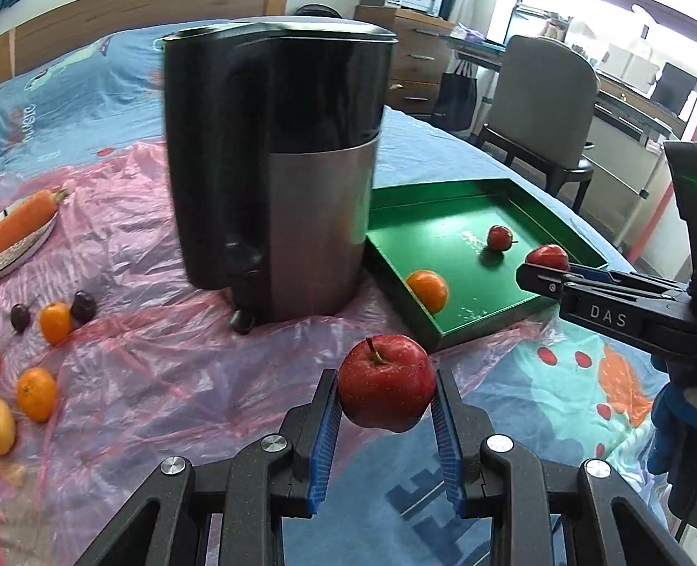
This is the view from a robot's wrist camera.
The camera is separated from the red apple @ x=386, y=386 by 9.9 cm.
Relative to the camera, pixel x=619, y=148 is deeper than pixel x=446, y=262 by 79.5 cm.
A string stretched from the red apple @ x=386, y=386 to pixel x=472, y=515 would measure 4.8 cm.
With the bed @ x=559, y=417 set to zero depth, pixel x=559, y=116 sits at 67.6 cm.
